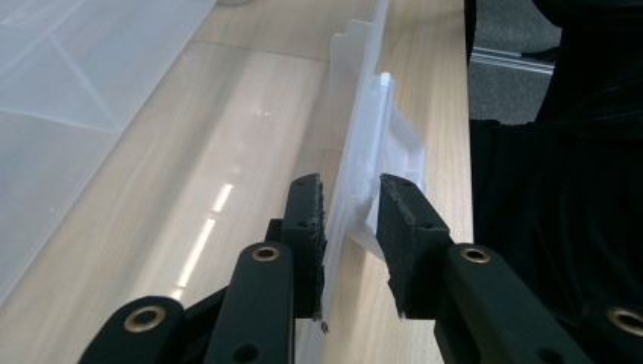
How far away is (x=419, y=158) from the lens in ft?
0.567

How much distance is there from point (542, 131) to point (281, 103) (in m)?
0.282

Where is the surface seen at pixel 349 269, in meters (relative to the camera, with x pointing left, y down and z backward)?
(-0.017, 0.052, -0.196)

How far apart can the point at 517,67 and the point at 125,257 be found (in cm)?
139.8

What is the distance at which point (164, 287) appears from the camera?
18.8 centimetres

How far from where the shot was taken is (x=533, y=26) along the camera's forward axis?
52.77 inches

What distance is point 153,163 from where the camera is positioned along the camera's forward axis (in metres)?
0.231

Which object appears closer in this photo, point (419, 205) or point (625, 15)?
point (419, 205)

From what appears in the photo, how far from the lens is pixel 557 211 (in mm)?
275

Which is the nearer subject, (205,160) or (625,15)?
(205,160)

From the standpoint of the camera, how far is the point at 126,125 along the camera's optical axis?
0.247 meters

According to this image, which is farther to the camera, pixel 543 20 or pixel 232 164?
pixel 543 20

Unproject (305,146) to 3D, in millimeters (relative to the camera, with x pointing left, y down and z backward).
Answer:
(12, -26, -242)

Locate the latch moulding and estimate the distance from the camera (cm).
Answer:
[398, 143], 16.3 cm

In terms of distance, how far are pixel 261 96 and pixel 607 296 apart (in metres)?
0.287

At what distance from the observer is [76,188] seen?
8.61 inches

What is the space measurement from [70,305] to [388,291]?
0.588 ft

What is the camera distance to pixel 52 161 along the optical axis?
0.226 meters
